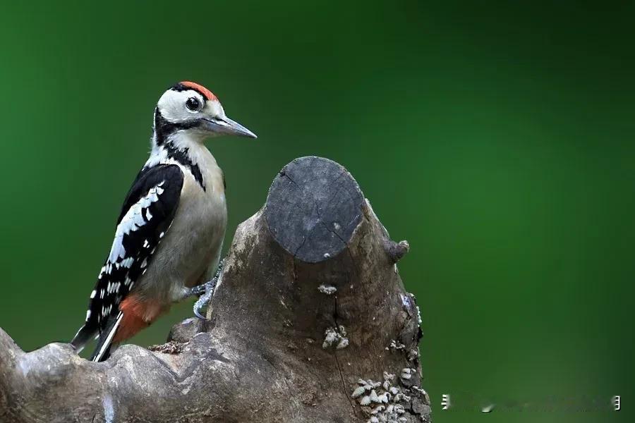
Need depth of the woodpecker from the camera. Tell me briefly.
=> Maybe 79.3cm.
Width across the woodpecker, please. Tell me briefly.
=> Something like 6.4cm.
